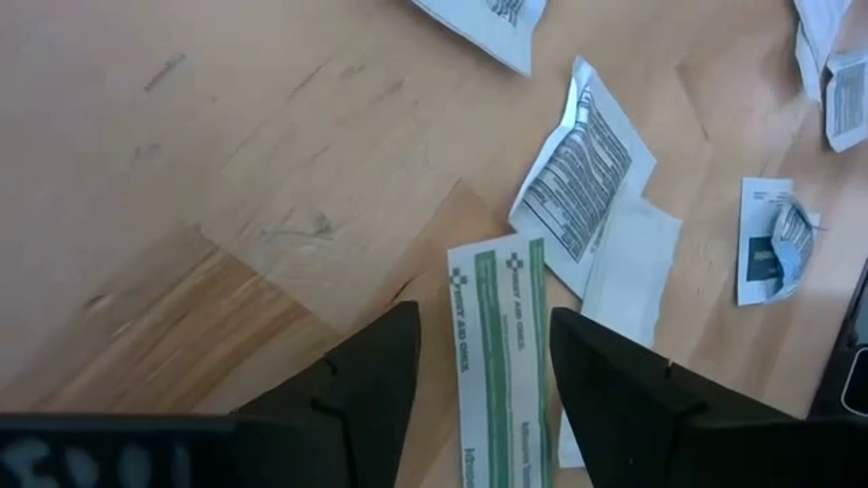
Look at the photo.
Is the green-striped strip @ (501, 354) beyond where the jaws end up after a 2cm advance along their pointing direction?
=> no
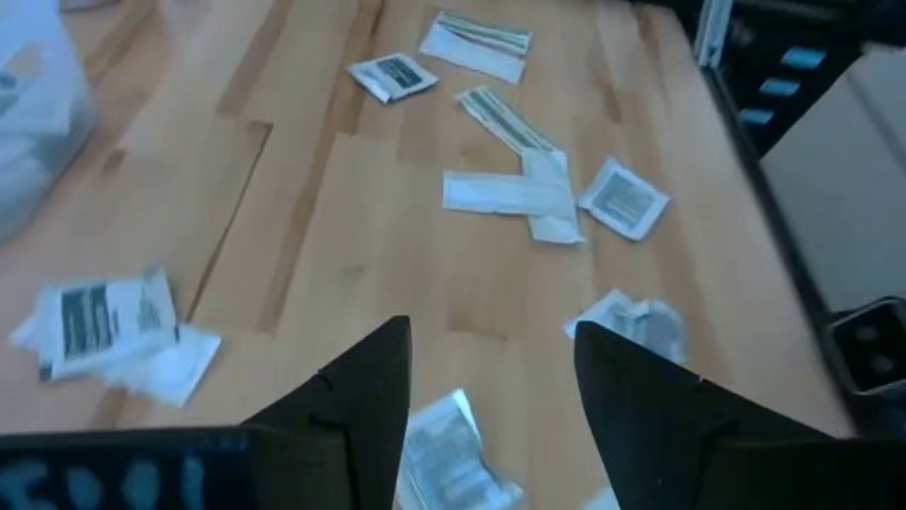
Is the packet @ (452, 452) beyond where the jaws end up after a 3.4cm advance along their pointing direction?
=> yes
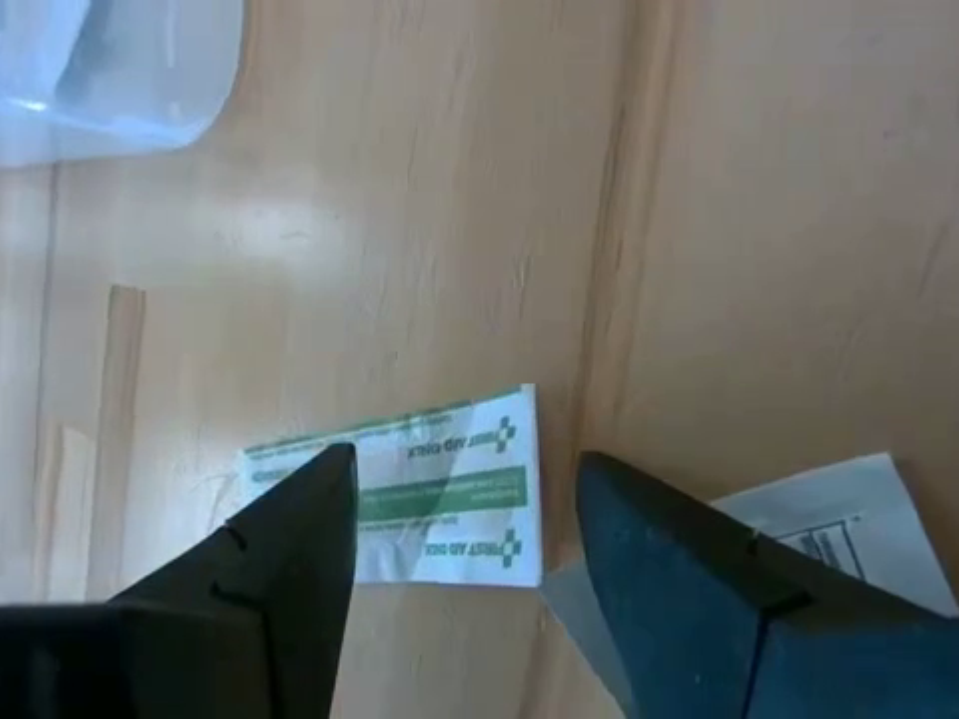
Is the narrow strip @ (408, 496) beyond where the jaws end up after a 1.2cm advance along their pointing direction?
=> yes
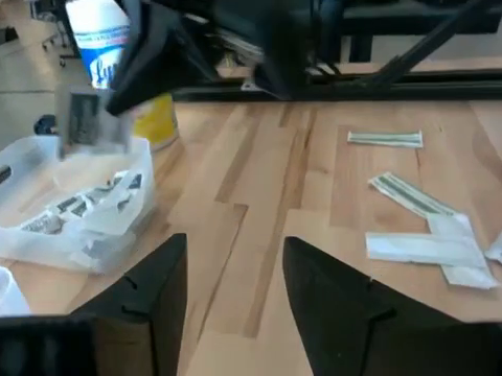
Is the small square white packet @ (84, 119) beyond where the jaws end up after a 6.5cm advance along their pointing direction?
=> yes
